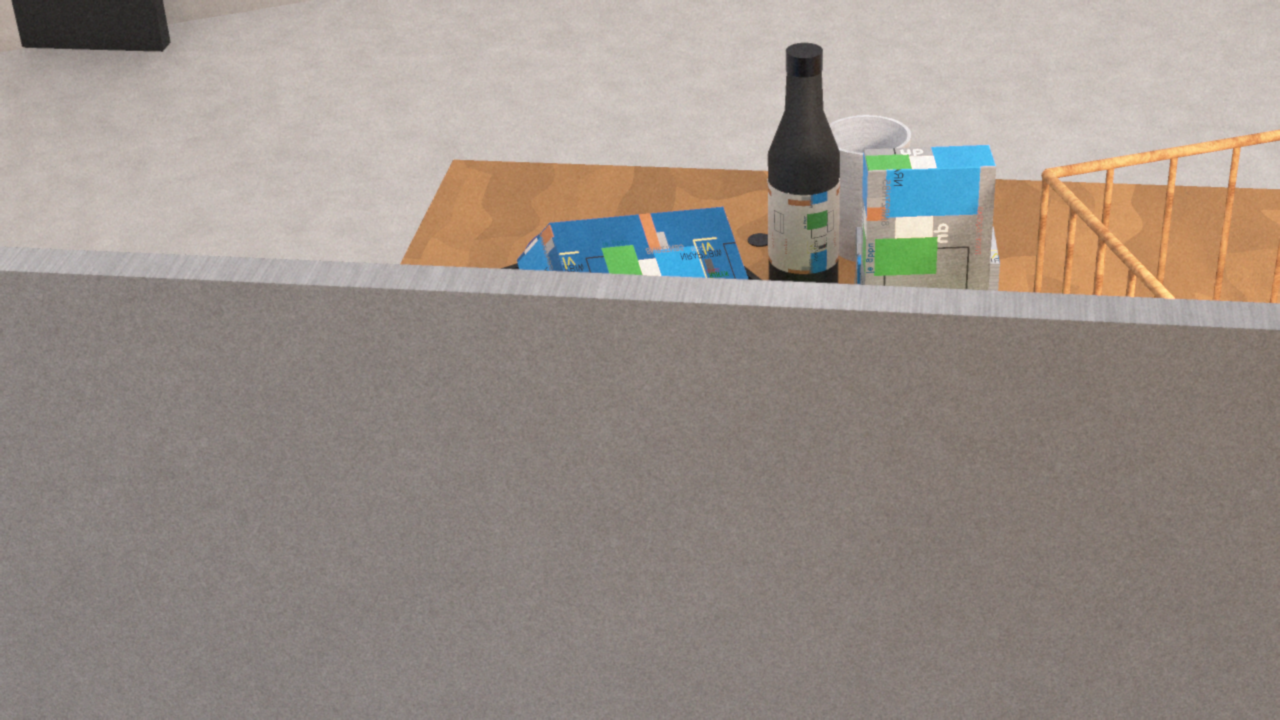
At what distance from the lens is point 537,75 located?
4.278 meters

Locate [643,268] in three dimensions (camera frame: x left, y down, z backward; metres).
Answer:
(-0.003, -0.071, -1.540)

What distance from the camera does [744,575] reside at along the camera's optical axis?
2.877 feet

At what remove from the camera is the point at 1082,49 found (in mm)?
4273

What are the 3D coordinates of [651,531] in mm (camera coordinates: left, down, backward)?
(-5, 75, -871)

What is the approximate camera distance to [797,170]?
1.619 meters

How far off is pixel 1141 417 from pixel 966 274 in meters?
0.756

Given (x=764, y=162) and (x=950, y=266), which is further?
(x=764, y=162)

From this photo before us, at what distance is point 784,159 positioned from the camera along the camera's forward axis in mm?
1622

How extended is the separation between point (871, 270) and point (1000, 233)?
0.292 metres

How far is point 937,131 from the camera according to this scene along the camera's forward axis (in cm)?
397.5

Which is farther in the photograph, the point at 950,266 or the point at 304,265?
the point at 950,266

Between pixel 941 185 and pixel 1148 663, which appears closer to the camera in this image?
pixel 1148 663

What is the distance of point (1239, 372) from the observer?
781mm

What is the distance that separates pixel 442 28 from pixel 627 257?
10.111 ft

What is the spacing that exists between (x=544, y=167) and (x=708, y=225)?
0.394 metres

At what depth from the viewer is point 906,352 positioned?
800 millimetres
